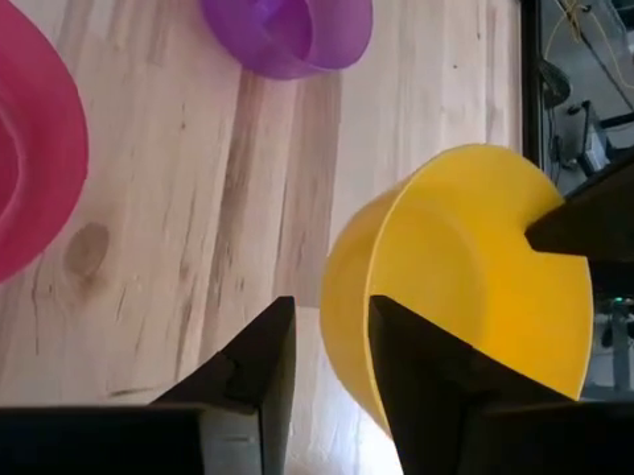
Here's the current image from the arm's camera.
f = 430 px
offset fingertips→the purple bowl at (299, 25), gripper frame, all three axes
Go 11 mm left, 92 mm up and 239 mm forward.
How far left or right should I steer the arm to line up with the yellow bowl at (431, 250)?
I'd say 47 mm right.
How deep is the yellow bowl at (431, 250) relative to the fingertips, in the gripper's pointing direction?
The yellow bowl at (431, 250): 80 mm.
